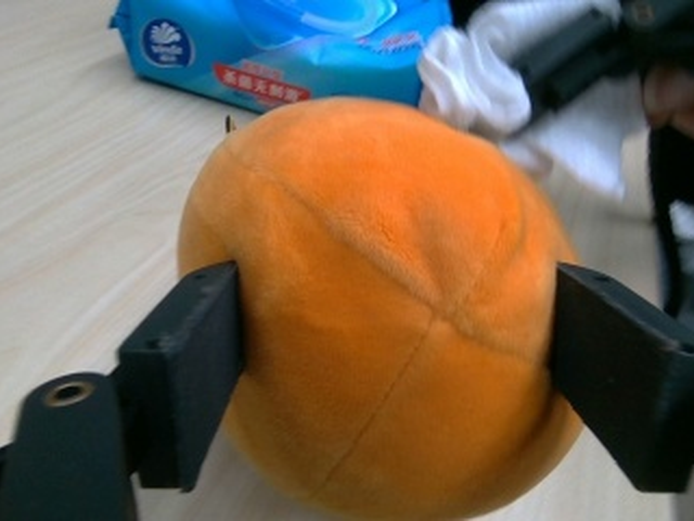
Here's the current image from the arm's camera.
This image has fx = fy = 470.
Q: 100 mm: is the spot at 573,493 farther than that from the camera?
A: yes
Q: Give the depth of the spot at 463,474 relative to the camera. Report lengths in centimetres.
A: 8 cm
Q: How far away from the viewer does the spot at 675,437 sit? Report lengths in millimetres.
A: 66 mm
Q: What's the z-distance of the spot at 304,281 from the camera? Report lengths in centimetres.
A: 8 cm
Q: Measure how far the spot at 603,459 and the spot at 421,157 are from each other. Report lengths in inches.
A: 6 in
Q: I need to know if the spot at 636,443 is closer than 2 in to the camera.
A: no
